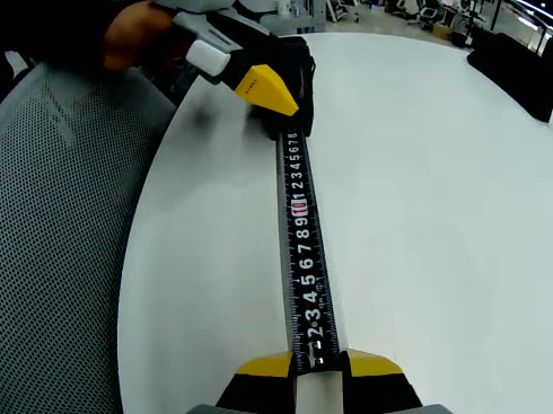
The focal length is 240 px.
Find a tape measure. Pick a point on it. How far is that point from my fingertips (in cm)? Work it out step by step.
Where the fingertips would meet: pixel (318, 349), depth ~ 12.5 cm
Tape measure: pixel (308, 300), depth ~ 12.8 cm
Ahead = object depth - fingertip depth = 12.8 - 12.5 = 0.3 cm
Right of the fingertips ~ -0.5 cm
Down from the fingertips ~ -2.9 cm
Distance = sqrt(ahead**2 + right**2 + down**2) = sqrt(0.3**2 + (-0.5)**2 + (-2.9)**2) = 3.0 cm
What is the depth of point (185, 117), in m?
0.24
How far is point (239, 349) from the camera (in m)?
0.13
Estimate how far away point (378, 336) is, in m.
0.13
